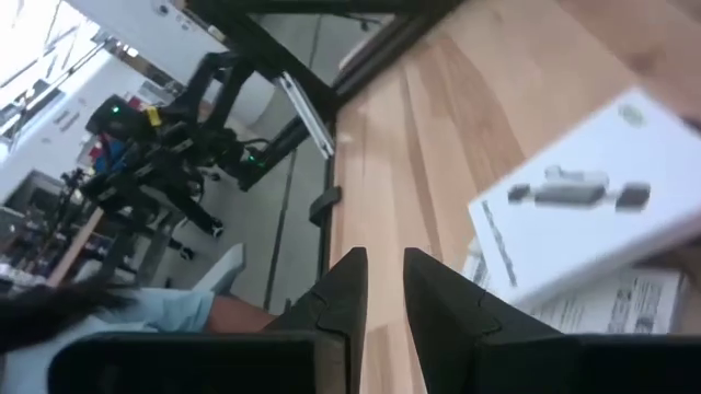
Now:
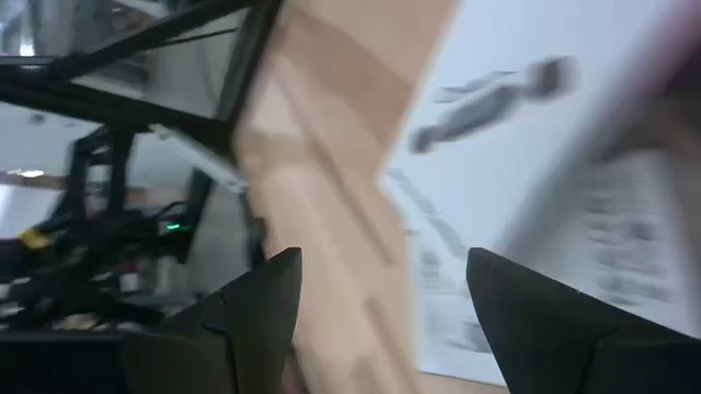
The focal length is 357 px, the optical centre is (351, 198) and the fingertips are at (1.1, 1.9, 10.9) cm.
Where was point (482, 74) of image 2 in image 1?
[589, 169]
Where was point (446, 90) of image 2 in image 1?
[555, 168]
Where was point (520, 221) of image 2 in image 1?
[566, 278]
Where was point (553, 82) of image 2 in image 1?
[637, 202]
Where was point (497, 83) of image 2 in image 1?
[601, 183]
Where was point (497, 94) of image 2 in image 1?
[596, 190]
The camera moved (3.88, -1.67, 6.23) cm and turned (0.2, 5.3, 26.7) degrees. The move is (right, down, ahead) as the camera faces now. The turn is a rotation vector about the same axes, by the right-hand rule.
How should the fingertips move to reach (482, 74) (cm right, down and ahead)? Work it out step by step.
Same point in image 1: (589, 169)
Lens distortion: small, but the shift is too small to rely on once the turn is undone
Depth by eye ~ 13.7 cm
Right of the camera = (x - centre x) * depth / focal length = (482 - 351) * 13.7 / 357 = 5.0 cm
Down from the camera = (y - centre y) * depth / focal length = (74 - 198) * 13.7 / 357 = -4.8 cm
From the fingertips = (right, down, depth) - fingertips = (5.0, -4.8, 13.7) - (1.1, 1.9, 10.9) = (3.9, -6.7, 2.8) cm
Would closing now pinch that exact spot? no
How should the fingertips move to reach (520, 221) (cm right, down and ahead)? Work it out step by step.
Same point in image 1: (566, 278)
Lens distortion: small
Corrected for the turn = (566, 278) rotated by (-0.2, -5.3, -26.7) degrees = (537, 183)
Disparity in y = 183 - 221 = -38 px
Pixels from centre = 183 - 198 = -15 px
Depth = (focal length * move down - pixels from centre * move ahead) / disparity = (357 * (-1.67) - (-15) * 6.23) / (-38) = (-596.19 - (-93.45)) / (-38) = -502.74 / (-38) = 13.2 cm
Right of the camera = (x - centre x) * depth / focal length = (520 - 351) * 13.2 / 357 = 6.2 cm
Down from the camera = (y - centre y) * depth / focal length = (221 - 198) * 13.2 / 357 = 0.9 cm
From the fingertips = (right, down, depth) - fingertips = (6.2, 0.9, 13.2) - (1.1, 1.9, 10.9) = (5.1, -1.0, 2.3) cm
Would closing now pinch that exact spot? no
